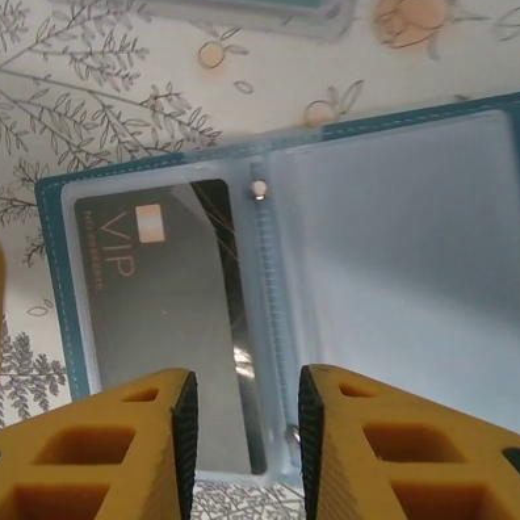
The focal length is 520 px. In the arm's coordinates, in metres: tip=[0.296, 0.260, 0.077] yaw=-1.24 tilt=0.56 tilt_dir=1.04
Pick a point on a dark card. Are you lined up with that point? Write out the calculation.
Dark card: at (154, 285)
Spot straight below the gripper: (328, 311)
Offset right in the image ≈ -0.051 m
Offset up in the image ≈ 0.006 m
Image right, in the arm's axes = (cos(yaw), sin(yaw)) = (cos(-1.24), sin(-1.24)) = (0.325, -0.946)
Image up, in the arm's axes = (-sin(yaw), cos(yaw)) = (0.946, 0.325)
Move = offset right × image right + offset up × image up = -0.051 × (0.325, -0.946) + 0.006 × (0.946, 0.325) = (-0.011, 0.050) m
Goal = tip + move = (0.296, 0.260) + (-0.011, 0.050) = (0.285, 0.310) m
Length of the move = √((-0.011)² + 0.050²) = 0.051 m
Lined up (within 0.02 m)? 0.051 ≥ 0.02, so no
